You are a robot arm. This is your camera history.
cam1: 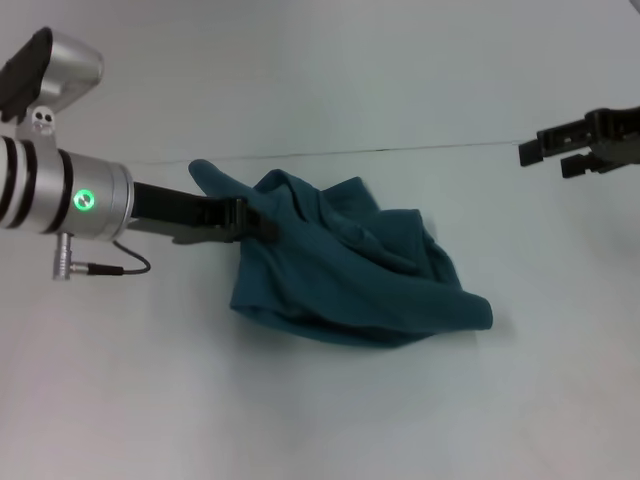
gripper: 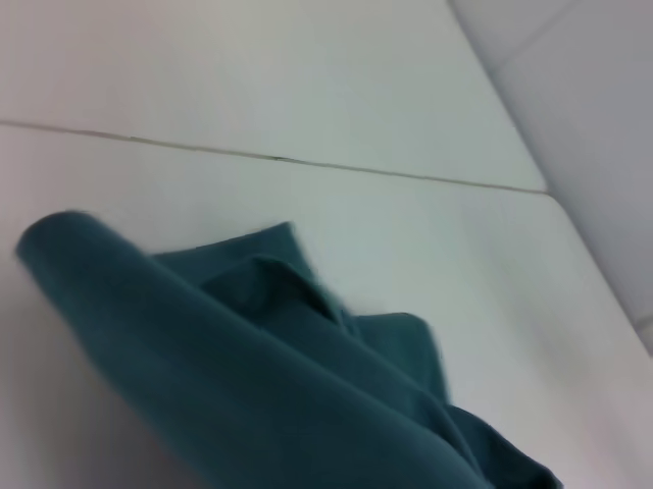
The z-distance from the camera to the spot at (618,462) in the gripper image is 538 millimeters.
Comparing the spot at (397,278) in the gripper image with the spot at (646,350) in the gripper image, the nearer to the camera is the spot at (397,278) in the gripper image.
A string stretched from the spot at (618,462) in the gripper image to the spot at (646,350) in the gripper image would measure 222 millimeters.
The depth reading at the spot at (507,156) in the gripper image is 751 millimeters.
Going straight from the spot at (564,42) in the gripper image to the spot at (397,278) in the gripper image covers 494 millimeters.
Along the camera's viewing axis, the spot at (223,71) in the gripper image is 460 millimeters out.
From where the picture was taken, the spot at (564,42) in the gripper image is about 788 millimeters away.
